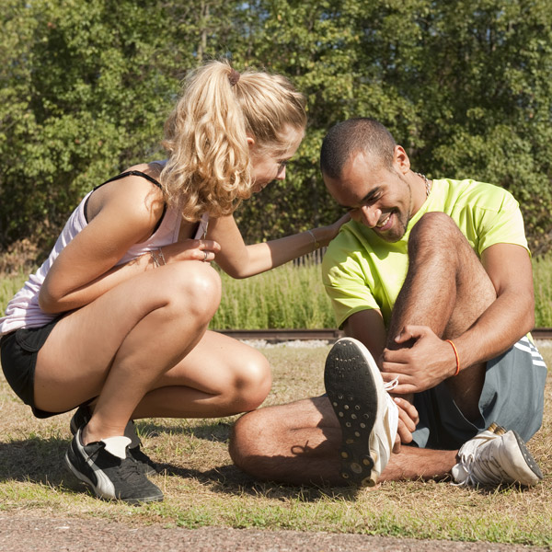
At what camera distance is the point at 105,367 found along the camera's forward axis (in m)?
3.16

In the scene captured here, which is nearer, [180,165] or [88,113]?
[180,165]

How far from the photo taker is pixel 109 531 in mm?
2682

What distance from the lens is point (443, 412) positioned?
3.42 m

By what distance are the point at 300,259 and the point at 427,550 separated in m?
12.9

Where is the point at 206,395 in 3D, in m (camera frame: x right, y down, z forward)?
(-0.30, 0.52, 3.53)

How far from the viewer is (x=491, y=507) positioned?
9.53ft

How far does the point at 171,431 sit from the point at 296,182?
19.2 meters

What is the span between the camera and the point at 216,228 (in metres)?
3.69

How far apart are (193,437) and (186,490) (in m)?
1.04

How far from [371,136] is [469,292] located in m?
0.90

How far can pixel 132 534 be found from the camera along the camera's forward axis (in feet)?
8.64

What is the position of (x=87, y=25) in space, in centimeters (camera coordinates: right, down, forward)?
(-541, -721, 2341)

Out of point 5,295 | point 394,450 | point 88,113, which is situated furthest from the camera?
point 88,113

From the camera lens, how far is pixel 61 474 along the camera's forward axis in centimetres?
365

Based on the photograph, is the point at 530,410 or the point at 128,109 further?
the point at 128,109

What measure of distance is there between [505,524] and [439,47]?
25815mm

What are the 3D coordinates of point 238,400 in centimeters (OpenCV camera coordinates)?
(-16, 54, 355)

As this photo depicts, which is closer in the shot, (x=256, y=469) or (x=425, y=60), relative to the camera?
(x=256, y=469)

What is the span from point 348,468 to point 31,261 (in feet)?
81.2

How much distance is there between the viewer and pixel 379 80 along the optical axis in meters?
25.5

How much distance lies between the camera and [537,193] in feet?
81.1

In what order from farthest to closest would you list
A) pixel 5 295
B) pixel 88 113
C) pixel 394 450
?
1. pixel 88 113
2. pixel 5 295
3. pixel 394 450
